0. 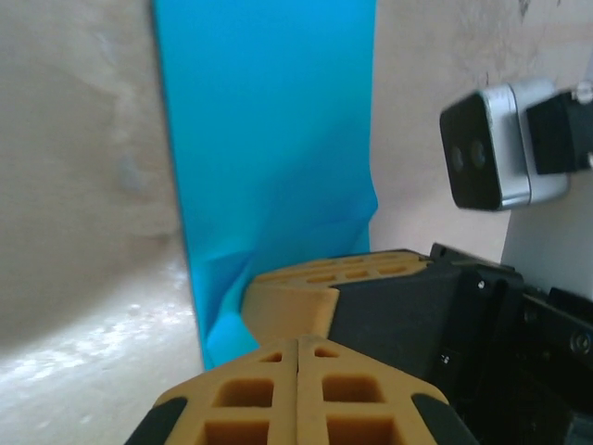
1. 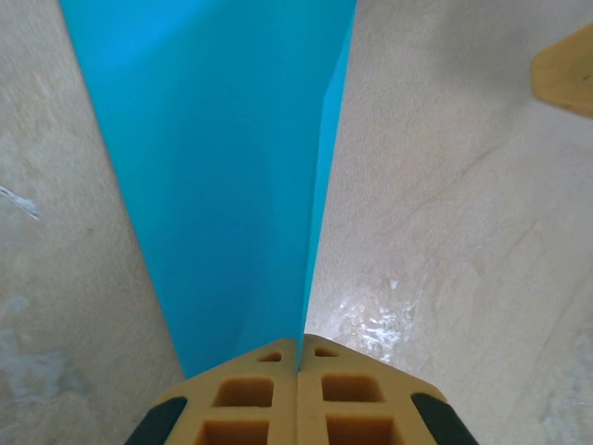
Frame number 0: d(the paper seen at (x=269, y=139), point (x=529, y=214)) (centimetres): 9.7
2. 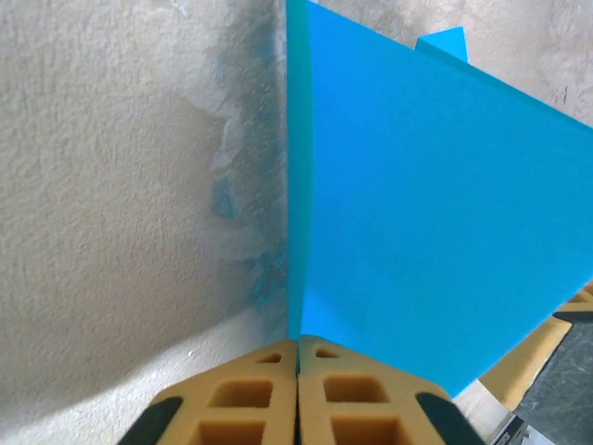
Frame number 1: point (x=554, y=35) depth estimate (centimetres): 20.5
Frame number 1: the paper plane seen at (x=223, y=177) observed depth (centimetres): 11.4
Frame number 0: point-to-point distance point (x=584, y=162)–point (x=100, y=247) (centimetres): 13.7
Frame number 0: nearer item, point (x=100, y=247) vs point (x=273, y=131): point (x=100, y=247)
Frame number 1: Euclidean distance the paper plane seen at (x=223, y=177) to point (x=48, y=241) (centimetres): 5.1
